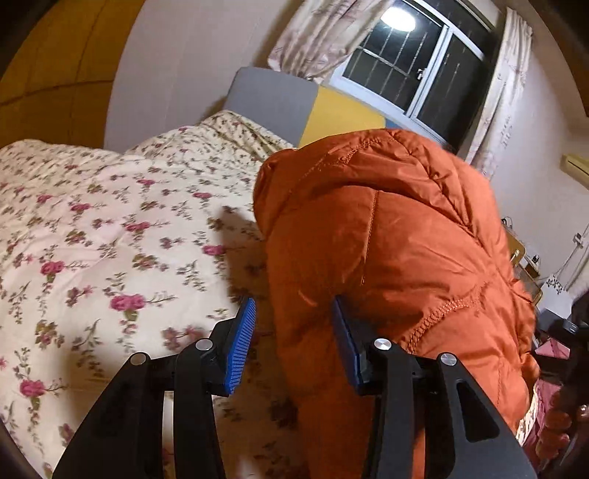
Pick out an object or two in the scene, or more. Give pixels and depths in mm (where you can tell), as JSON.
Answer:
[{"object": "orange puffer jacket", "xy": [387, 258], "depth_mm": 113}, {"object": "curtained window", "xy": [416, 63]}]

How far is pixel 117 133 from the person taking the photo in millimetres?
1066

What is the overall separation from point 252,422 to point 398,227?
0.158 metres

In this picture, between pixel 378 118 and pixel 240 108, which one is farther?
pixel 378 118

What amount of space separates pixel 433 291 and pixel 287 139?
0.964m

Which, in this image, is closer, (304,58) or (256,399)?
(256,399)

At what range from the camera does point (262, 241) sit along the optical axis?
30.5 centimetres

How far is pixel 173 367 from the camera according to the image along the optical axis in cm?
6.7

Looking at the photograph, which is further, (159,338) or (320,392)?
(159,338)

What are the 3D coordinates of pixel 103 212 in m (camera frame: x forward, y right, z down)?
(0.210, -0.242, -0.044)

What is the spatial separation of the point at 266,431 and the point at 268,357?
65 millimetres

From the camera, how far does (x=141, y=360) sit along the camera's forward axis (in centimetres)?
6.2

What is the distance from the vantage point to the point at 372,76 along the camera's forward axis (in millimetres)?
1177

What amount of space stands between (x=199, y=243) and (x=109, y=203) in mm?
149

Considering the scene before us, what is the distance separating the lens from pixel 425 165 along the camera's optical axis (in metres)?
0.140

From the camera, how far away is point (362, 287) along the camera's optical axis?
0.377ft

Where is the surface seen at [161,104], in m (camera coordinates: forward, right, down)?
(1.025, -0.825, -0.879)

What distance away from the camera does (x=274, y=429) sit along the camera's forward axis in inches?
4.79
